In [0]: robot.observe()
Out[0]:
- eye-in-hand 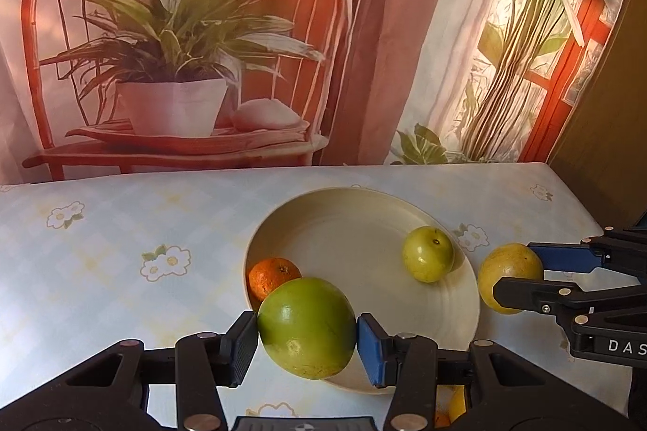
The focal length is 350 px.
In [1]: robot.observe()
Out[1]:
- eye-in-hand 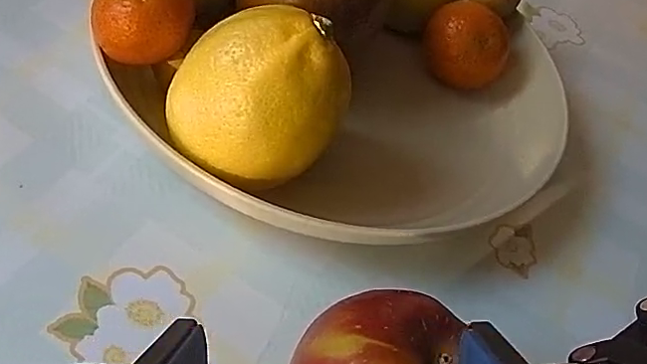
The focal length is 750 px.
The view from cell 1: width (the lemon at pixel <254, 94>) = 0.052 m.
